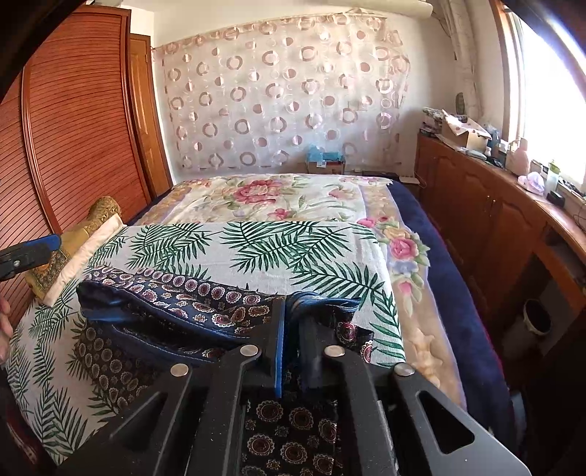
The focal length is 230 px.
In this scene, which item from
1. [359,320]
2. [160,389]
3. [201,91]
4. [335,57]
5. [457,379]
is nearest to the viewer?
[160,389]

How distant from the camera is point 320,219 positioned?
38.03 inches

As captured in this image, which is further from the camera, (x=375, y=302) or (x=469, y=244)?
(x=469, y=244)

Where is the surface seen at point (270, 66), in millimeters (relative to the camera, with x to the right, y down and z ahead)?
(-190, -1547, 1450)

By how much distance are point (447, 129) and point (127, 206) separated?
2136 mm

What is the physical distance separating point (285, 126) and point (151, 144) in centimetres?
128.9

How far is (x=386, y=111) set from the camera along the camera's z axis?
1.541 metres

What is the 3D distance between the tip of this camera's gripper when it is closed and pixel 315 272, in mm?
186

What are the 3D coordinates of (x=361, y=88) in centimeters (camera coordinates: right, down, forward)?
(56.3, -133.0, 147.5)

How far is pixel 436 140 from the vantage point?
135.2 centimetres

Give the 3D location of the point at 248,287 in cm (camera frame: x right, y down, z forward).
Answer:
(-5.8, 4.8, 29.9)

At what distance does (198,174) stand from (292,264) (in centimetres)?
220.8

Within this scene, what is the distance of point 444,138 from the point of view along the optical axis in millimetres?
1244

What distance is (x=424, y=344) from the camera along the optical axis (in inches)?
18.01

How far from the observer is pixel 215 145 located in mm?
1935

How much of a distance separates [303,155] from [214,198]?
1052mm

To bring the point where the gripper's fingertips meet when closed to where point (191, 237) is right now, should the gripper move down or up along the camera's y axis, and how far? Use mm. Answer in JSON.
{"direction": "up", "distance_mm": 62}

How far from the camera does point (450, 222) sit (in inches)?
50.38

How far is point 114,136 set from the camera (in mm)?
855

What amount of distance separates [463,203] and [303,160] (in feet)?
4.536

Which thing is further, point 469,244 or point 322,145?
point 322,145

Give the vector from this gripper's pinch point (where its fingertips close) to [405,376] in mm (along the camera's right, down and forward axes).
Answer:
(36, 5, -68)

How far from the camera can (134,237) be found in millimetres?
421

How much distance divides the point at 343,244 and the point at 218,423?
0.332m

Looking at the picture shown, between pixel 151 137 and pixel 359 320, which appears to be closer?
pixel 359 320

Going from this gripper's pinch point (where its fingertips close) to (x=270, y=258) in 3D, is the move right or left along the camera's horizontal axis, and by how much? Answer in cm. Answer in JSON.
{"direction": "left", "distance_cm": 3.4}

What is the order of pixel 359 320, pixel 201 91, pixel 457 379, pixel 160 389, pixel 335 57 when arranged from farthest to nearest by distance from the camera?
pixel 201 91, pixel 335 57, pixel 457 379, pixel 359 320, pixel 160 389
